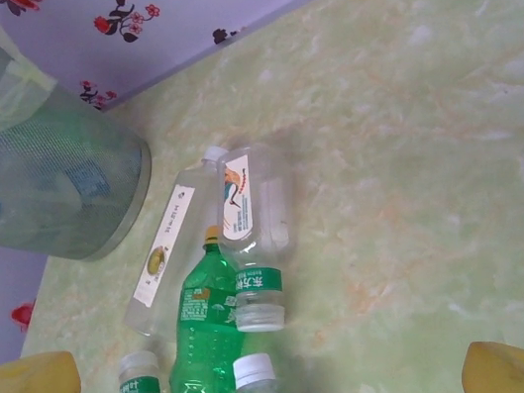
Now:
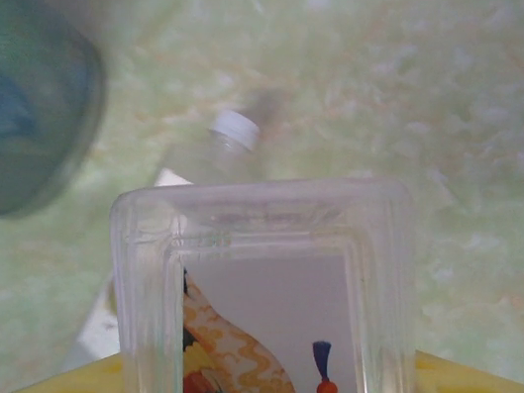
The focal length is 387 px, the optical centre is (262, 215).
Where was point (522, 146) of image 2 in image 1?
[381, 121]
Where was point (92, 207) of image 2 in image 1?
[146, 236]
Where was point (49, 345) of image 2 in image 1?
[122, 333]
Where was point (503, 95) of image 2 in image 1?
[368, 96]
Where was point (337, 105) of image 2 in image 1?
[280, 131]
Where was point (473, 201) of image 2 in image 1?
[358, 161]
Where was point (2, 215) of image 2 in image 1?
[92, 255]
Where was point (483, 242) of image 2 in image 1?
[366, 182]
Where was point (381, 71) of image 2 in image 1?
[302, 104]
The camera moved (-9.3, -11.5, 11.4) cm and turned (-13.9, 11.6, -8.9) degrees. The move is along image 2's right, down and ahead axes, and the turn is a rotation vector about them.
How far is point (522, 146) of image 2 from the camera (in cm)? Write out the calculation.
Same point in image 1: (381, 121)
Lens distortion: small
With the camera's turn undone = (381, 121) rotated by (13.9, -11.6, 8.9) degrees = (327, 36)
Shift in x = 327 − 522 = -195 px
Pixels from centre = 327 − 262 = 65 px
Depth = (focal length × move right − pixels from centre × move ahead) ÷ shift = (387 × (-9.3) − 65 × 11.4) ÷ (-195) = (-3599.1 − 741) ÷ (-195) = -4340.1 ÷ (-195) = 22.3 cm
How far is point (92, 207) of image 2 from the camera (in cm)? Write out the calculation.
Same point in image 1: (146, 236)
Lens distortion: small
With the camera's turn undone = (146, 236) rotated by (13.9, -11.6, 8.9) degrees = (55, 112)
Shift in y = 112 − 207 = -95 px
Pixels from centre = 112 − 215 = -103 px
Depth = (focal length × move down − pixels from centre × move ahead) ÷ shift = (387 × (-11.5) − (-103) × 11.4) ÷ (-95) = (-4450.5 − (-1174.2)) ÷ (-95) = -3276.3 ÷ (-95) = 34.5 cm
